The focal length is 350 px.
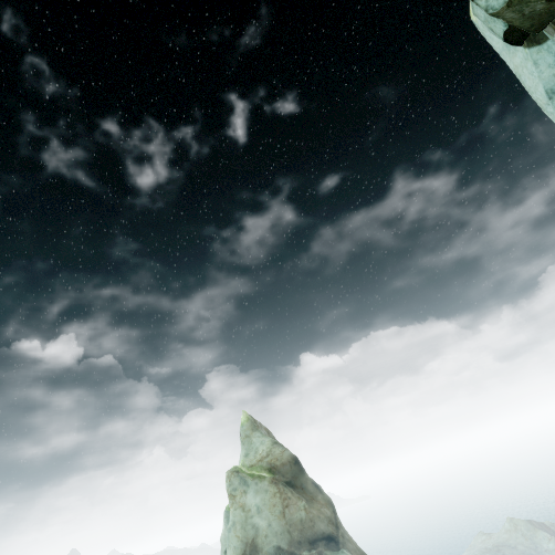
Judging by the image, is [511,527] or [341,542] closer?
[341,542]

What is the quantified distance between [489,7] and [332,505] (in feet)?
153

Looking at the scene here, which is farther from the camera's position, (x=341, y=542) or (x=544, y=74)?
(x=341, y=542)

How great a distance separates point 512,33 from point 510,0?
204cm

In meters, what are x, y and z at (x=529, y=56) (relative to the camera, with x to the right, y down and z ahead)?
(5.22, -4.62, 7.36)

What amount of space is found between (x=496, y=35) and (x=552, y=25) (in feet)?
5.25

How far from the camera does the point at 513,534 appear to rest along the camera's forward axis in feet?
257

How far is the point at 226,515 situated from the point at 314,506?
1212 cm

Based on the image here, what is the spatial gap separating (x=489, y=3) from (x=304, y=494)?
151 ft

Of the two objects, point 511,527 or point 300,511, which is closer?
point 300,511

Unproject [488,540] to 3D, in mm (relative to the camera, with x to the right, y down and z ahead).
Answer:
(47210, 59015, 83492)

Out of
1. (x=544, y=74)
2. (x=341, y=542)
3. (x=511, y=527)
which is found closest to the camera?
(x=544, y=74)

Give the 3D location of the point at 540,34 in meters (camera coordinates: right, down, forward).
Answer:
(5.18, -4.83, 6.99)

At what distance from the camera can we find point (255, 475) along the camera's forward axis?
1625 inches

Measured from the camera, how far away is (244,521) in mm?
38355

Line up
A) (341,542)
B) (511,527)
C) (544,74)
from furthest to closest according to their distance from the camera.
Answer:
(511,527) > (341,542) > (544,74)

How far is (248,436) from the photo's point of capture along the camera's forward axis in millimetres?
45995

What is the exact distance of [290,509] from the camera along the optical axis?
38.8 m

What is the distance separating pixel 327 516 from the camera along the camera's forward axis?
130 ft

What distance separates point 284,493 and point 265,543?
4828mm

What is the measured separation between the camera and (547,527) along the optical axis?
7978 centimetres

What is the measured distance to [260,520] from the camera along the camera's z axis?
125 ft

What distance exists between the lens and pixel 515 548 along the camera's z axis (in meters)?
74.5
